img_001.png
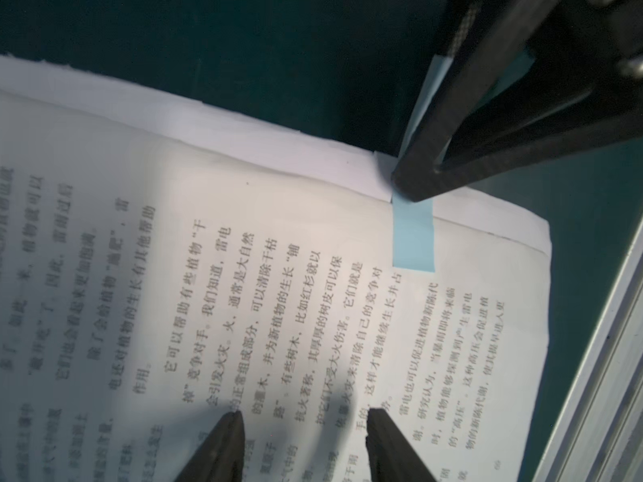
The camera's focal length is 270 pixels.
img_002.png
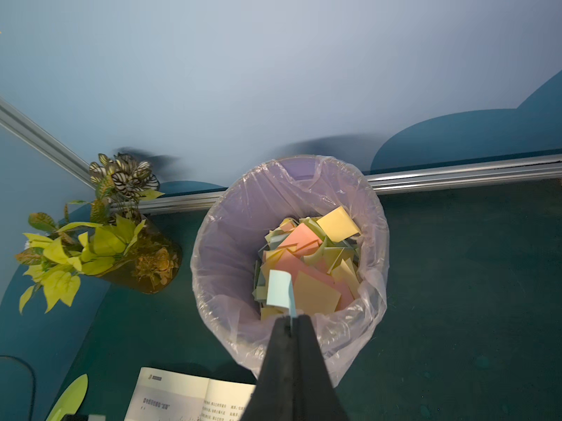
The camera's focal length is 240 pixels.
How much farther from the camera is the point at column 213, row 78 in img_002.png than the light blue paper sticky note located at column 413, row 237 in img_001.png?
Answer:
30.3 centimetres
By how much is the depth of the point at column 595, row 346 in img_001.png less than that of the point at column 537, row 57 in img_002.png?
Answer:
15.9 centimetres
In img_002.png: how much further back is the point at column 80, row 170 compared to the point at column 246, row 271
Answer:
Approx. 23.8 centimetres
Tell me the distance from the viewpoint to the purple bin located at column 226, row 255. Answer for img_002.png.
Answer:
Approx. 37.2 centimetres
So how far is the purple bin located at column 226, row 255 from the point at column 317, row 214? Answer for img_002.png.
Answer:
Approx. 17.3 centimetres
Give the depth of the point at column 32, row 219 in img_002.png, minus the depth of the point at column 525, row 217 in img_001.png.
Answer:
36.4 centimetres
